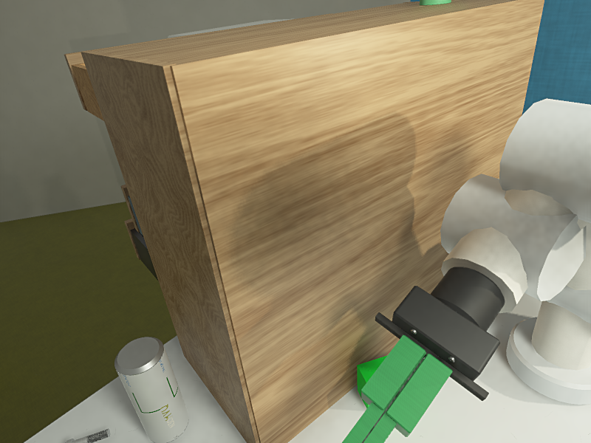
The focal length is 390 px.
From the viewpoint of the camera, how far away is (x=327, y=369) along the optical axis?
0.469 m

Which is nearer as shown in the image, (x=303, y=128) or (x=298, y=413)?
(x=303, y=128)

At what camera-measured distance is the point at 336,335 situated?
0.455 meters

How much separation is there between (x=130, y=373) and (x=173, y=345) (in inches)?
8.17

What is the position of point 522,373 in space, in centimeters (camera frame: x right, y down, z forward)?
(29.0, 19.4, 50.4)

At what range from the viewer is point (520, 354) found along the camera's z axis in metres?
0.506

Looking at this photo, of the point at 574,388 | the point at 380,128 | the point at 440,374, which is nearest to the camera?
the point at 440,374

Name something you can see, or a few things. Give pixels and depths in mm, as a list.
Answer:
- can (153, 388): 434 mm
- bolt (91, 437): 487 mm

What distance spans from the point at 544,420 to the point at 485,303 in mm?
259

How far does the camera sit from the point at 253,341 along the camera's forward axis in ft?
1.210

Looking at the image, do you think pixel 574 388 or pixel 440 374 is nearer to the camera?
pixel 440 374

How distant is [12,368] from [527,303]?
6.451 ft

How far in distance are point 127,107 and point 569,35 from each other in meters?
0.785

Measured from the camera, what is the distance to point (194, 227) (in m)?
0.311

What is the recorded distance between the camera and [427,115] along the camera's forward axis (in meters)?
0.417

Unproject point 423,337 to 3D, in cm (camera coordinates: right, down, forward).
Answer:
(10.3, 9.3, 31.7)

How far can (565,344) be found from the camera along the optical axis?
467mm

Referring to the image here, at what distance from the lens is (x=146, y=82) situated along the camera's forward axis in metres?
0.270
